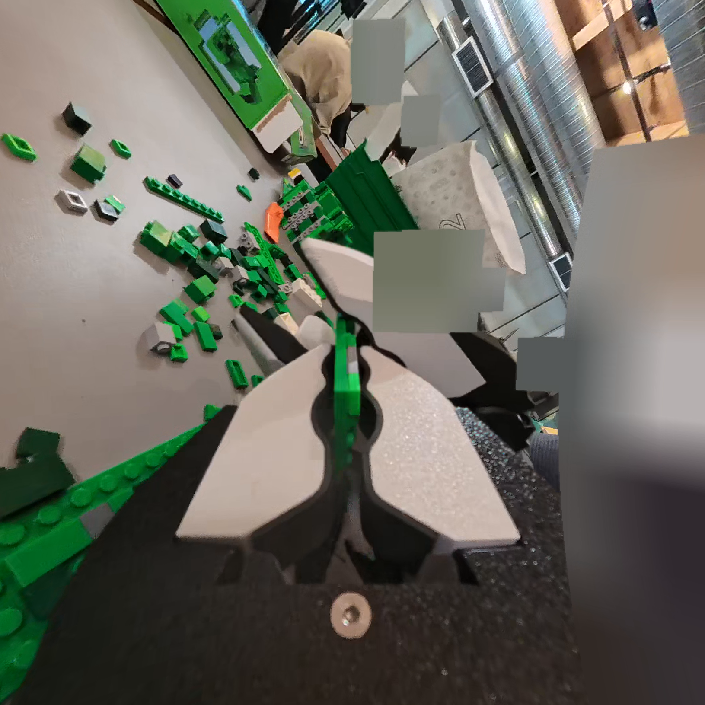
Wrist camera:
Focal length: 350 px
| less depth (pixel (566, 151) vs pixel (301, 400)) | pixel (301, 400) |
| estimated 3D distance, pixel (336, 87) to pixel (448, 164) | 1.909 meters |
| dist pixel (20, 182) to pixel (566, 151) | 5.462 meters |
